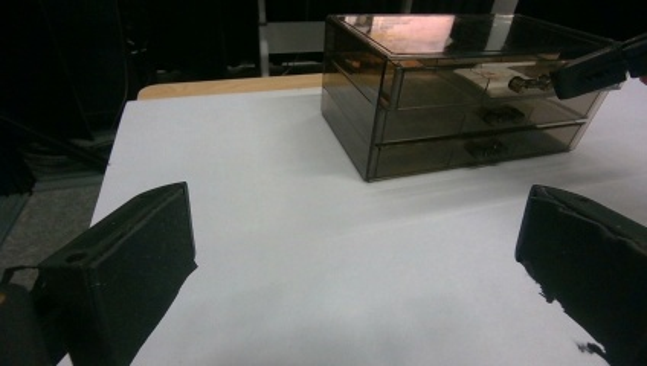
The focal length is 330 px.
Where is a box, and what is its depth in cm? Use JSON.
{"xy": [441, 102], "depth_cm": 25.3}
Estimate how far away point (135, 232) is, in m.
0.063
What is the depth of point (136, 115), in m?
0.356
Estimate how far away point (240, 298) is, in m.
0.193
